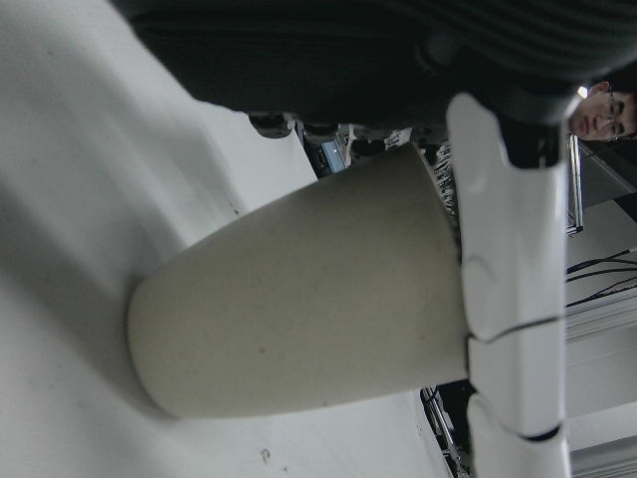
[request] Estimate how far from the lens the surface at x=334, y=185 is. Tell me briefly.
[reply] Looks like 12.2 cm.
[request] Say how much deeper the surface at x=207, y=438 sits than the surface at x=428, y=282. Tell me briefly.
[reply] Around 7.2 cm deeper.
[request] Tell me the distance from the viewpoint to the surface at x=15, y=93. Tell me briefly.
[reply] I'd estimate 14.0 cm.
[request] How long would a straight line from the surface at x=33, y=136 to the surface at x=15, y=93 be? Tell me briefly.
[reply] It comes to 1.4 cm.
[request] What's the depth to the surface at x=33, y=136? Tell me briefly.
[reply] Roughly 14.2 cm from the viewpoint.
